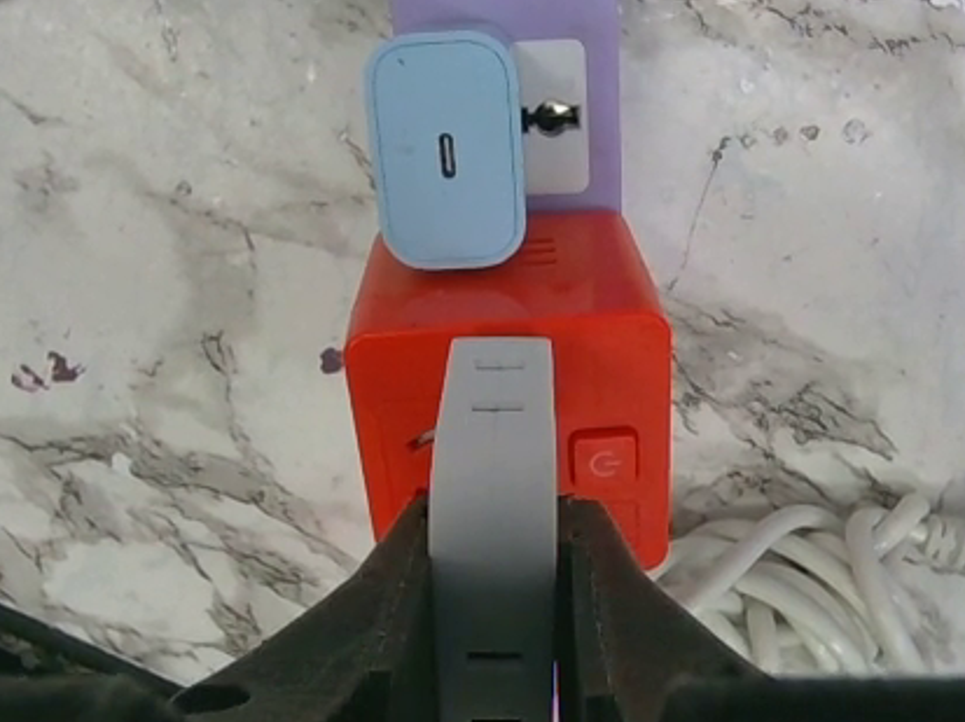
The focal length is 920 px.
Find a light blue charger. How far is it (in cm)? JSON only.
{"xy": [440, 89], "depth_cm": 16.2}
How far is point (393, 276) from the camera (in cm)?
17.9
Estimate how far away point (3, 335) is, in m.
0.259
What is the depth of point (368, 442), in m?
0.169
